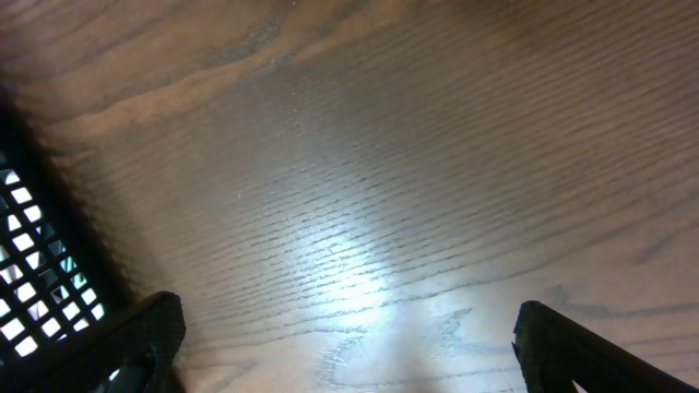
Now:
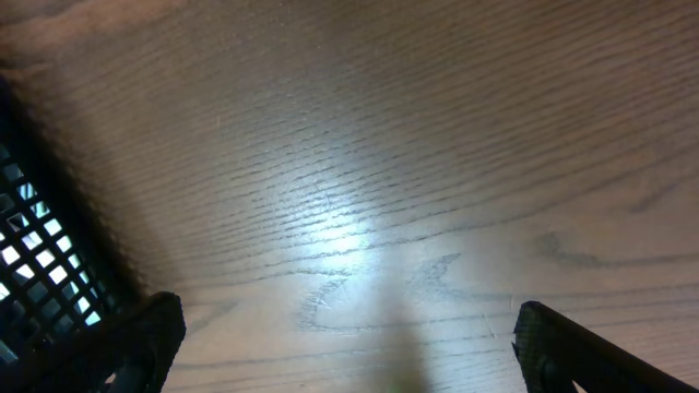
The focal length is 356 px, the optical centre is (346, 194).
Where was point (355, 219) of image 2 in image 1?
[368, 279]
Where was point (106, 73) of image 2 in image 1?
[141, 157]
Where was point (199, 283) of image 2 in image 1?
[221, 343]
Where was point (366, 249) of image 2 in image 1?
[380, 307]
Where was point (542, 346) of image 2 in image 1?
on the gripper
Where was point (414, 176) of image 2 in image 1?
[421, 237]
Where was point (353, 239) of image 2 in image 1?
[367, 298]
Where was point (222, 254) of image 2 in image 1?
[243, 316]
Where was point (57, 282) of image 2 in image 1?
hidden
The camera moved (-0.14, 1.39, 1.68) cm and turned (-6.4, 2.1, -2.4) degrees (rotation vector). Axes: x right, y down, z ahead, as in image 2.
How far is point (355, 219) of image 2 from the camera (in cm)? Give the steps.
Same point in image 1: (368, 279)
Lens distortion: small
Corrected for the turn = (368, 279) rotated by (6.4, -2.1, 2.4) degrees = (352, 238)
Shift in y = 238 − 219 = 19 px
Pixels from centre = 238 − 194 = 44 px
Depth = (focal length × move down − pixels from centre × move ahead) / shift = (356 × 1.39 − 44 × 1.68) / 19 = (494.84 − 73.92) / 19 = 420.92 / 19 = 22.2 cm
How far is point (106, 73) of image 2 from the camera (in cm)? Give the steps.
Same point in image 1: (141, 157)
Lens distortion: small
Corrected for the turn = (141, 157) rotated by (6.4, -2.1, 2.4) degrees = (122, 106)
Shift in y = 106 − 73 = 33 px
Pixels from centre = 106 − 194 = -88 px
Depth = (focal length × move down − pixels from centre × move ahead) / shift = (356 × 1.39 − (-88) × 1.68) / 33 = (494.84 − (-147.84)) / 33 = 642.68 / 33 = 19.5 cm
